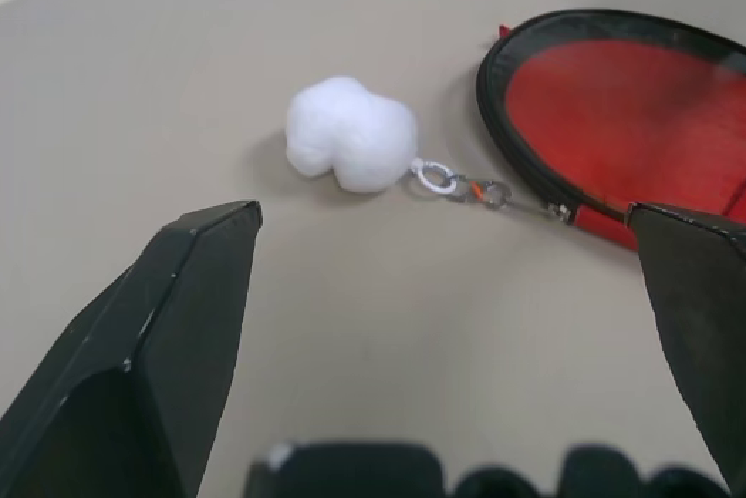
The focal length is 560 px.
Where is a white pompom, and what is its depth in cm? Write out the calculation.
Location: (354, 133)
Edge pixels: (289, 114), (414, 156)
Span in pixels = √((414 − 289)² + (156 − 114)²) = 132 px
Actual span ≈ 6.2 cm
Distance = focal length × actual span / span in pixels = 560 × 6.2 / 132 = 26.3 cm
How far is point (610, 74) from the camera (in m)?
0.325
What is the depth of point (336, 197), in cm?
27.0
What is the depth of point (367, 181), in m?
0.264
